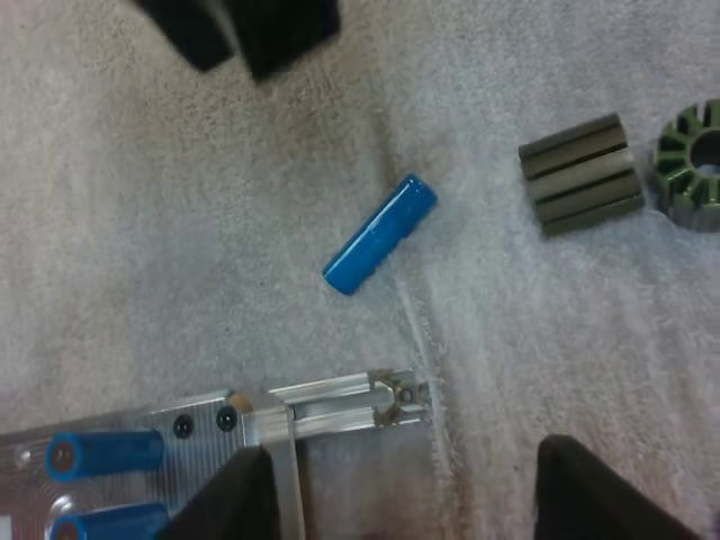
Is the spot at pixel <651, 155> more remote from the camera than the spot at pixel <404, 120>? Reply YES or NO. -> NO.
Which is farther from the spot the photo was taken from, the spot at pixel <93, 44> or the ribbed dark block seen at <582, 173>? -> The spot at pixel <93, 44>.
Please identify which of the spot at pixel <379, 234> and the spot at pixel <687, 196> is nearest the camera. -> The spot at pixel <687, 196>.
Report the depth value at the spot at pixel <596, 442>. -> 28.3 centimetres.
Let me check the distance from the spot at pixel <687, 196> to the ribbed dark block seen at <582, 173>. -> 3.9 centimetres.
